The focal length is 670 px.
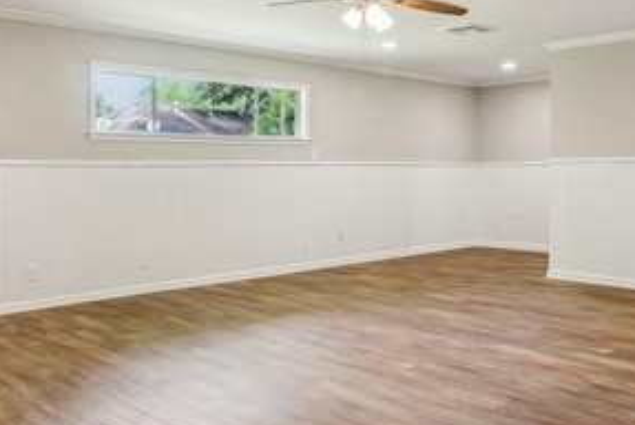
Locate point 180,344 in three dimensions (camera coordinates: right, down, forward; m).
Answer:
(-0.90, 0.88, 4.72)

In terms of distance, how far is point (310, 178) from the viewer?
7991 millimetres

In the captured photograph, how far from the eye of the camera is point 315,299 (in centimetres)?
614

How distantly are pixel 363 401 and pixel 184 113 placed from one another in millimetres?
4398

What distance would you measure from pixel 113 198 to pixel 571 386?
4.46 meters

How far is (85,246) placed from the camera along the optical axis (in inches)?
248

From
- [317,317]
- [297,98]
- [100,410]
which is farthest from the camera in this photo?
[297,98]

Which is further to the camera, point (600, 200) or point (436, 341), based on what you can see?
point (600, 200)

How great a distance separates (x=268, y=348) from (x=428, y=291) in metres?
2.38

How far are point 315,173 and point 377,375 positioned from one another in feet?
14.5

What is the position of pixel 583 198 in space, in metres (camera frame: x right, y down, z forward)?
(2.74, -0.15, 6.70)

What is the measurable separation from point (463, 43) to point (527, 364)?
392 centimetres

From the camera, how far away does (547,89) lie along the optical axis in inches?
365

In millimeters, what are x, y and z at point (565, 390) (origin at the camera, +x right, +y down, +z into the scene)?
(1316, 938, 3493)

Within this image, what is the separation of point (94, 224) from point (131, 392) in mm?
2926

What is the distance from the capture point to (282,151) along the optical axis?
7.74 metres

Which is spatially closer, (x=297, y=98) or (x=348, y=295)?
(x=348, y=295)

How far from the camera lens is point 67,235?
6183mm

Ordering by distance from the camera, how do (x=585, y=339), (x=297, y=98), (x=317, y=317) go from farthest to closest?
(x=297, y=98)
(x=317, y=317)
(x=585, y=339)

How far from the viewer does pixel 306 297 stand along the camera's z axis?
6256 millimetres

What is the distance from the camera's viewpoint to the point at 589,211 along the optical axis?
6656 millimetres

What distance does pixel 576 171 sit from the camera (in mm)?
6734
